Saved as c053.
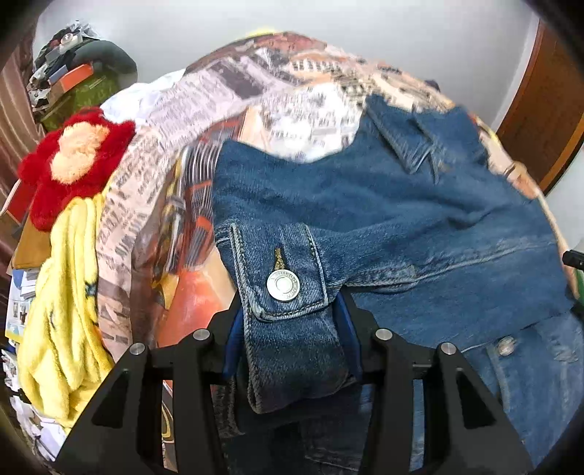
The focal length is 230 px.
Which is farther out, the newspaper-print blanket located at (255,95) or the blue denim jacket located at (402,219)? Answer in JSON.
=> {"value": "newspaper-print blanket"}
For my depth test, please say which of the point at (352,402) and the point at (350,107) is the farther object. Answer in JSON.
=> {"value": "point at (350,107)"}
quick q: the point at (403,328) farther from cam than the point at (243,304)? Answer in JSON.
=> {"value": true}
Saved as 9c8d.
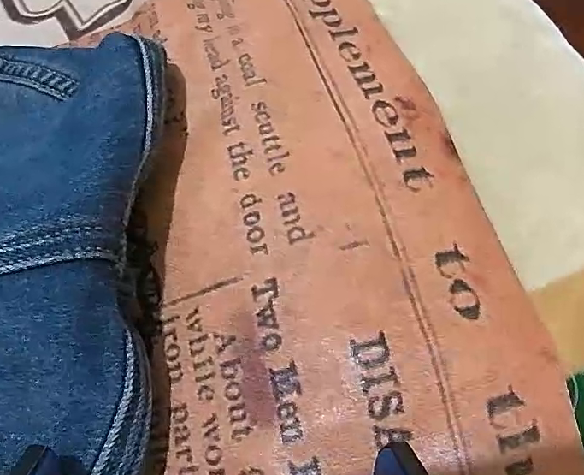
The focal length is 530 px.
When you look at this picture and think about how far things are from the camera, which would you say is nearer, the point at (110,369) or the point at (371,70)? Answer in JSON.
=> {"value": "point at (110,369)"}
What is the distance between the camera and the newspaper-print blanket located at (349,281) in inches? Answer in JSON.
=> {"value_in": 6}
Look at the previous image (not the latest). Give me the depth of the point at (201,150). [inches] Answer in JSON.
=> {"value_in": 10}
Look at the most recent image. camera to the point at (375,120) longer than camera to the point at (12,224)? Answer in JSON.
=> {"value": true}
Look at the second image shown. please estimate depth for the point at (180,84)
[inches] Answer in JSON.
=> {"value_in": 8}
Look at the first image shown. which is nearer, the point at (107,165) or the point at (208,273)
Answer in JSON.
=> {"value": "point at (208,273)"}
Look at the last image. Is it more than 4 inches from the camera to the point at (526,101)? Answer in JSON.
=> {"value": true}
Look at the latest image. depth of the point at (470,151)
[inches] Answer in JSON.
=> {"value_in": 7}
